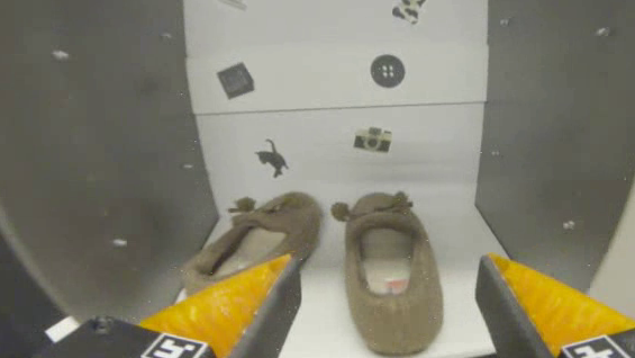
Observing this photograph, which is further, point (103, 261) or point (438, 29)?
point (438, 29)

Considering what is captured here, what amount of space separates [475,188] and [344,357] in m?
0.292

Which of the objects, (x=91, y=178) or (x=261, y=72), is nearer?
(x=91, y=178)

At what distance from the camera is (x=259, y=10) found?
0.355 m

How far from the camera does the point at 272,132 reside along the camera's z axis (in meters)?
0.421

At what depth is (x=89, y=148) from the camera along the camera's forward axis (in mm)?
239

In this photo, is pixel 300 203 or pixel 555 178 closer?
pixel 555 178

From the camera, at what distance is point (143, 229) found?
12.18 inches

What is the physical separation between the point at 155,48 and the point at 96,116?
0.120 meters

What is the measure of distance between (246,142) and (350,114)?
0.427 feet

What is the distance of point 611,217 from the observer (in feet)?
0.540

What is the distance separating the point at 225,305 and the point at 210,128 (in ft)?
1.119

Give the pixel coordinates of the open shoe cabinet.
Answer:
[26,83]

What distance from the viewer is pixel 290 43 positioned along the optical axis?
1.214 feet

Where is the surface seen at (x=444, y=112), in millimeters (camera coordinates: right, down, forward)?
(145, -86, 391)

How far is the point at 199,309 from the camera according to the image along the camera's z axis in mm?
116

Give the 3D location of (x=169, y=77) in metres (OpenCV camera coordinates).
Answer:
(-0.164, -0.116, 0.353)

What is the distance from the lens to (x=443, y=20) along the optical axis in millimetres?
340
